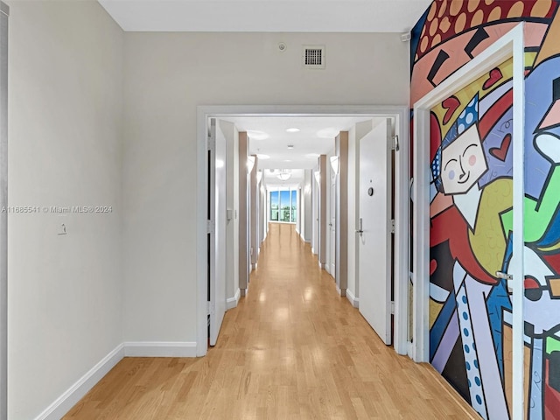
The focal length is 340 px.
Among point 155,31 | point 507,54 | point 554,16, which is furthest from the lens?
point 155,31

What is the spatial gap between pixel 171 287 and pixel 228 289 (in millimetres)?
1368

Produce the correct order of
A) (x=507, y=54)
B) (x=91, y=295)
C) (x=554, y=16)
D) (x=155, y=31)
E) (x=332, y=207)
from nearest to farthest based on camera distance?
(x=554, y=16) < (x=507, y=54) < (x=91, y=295) < (x=155, y=31) < (x=332, y=207)

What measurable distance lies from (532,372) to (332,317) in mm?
2450

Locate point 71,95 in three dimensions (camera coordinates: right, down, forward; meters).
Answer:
(-1.31, -0.71, 2.11)

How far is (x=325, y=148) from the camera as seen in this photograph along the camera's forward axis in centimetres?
670

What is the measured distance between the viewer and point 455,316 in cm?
225

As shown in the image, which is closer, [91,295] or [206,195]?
[91,295]

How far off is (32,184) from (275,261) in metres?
6.16

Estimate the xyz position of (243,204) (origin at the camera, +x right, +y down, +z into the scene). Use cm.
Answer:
(-54, -8, 502)

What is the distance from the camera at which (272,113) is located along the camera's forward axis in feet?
9.03

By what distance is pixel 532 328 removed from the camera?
1.49 meters

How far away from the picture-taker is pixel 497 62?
1.80 metres

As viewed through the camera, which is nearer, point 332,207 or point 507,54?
point 507,54

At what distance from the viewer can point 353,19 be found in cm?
261

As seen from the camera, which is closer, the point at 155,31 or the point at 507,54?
the point at 507,54

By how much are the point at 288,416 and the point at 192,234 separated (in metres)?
1.51

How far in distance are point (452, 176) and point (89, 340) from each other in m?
2.72

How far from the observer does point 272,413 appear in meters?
2.04

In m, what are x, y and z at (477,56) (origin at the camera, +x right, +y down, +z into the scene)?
(1.11, -0.86, 1.89)

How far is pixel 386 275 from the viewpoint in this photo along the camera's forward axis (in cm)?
299

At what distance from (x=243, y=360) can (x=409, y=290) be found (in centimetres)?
148

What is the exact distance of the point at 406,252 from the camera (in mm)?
2781
